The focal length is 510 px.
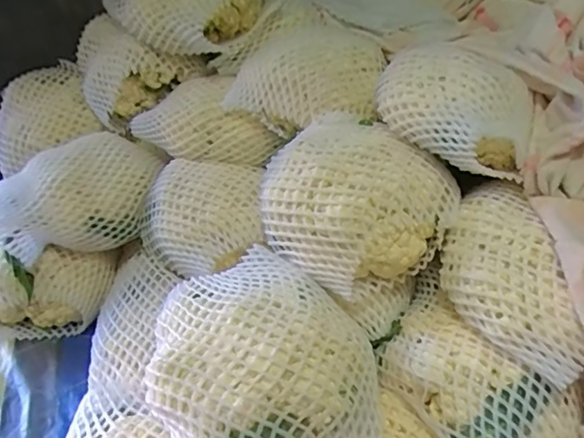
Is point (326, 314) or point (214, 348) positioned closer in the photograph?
point (214, 348)

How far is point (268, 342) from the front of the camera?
1.484 ft

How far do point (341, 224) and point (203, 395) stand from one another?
204 millimetres

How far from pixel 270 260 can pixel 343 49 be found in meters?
0.30

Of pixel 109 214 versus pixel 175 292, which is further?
pixel 109 214

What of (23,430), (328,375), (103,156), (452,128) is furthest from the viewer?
(103,156)

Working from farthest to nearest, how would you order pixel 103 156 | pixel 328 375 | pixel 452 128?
1. pixel 103 156
2. pixel 452 128
3. pixel 328 375

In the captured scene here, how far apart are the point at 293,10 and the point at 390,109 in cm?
32.4

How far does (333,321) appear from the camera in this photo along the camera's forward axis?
49.8 centimetres

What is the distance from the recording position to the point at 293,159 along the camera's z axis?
0.56 meters

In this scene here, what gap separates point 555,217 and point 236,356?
12.71 inches

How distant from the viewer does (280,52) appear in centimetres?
66.6

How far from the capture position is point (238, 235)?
2.101 feet

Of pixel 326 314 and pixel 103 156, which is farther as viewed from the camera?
pixel 103 156

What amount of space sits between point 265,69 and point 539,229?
1.275 ft

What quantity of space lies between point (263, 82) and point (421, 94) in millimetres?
224

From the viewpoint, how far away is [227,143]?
2.323ft

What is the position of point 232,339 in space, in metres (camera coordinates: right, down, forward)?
(-0.054, 0.109, 0.457)

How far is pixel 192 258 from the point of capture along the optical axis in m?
0.64

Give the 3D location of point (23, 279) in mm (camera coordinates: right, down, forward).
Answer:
(-358, 81, 675)

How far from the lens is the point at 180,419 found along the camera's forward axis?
428mm

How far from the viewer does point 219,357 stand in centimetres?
44.8

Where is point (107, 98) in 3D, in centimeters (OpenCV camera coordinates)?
(-30.8, -20.1, 84.4)
